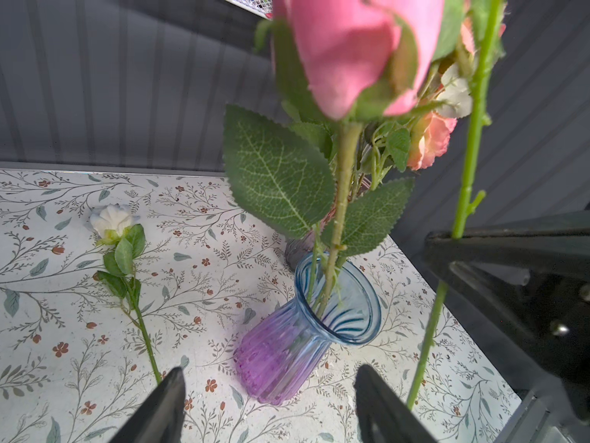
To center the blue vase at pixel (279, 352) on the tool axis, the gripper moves 1.4 cm right and 17.2 cm down.
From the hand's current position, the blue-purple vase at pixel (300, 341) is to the right.
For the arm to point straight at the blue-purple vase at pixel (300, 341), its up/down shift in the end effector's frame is 14.0 cm down.
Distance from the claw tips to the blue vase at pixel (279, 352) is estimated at 23.3 cm.
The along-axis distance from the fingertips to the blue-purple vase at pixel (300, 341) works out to 14.3 cm.
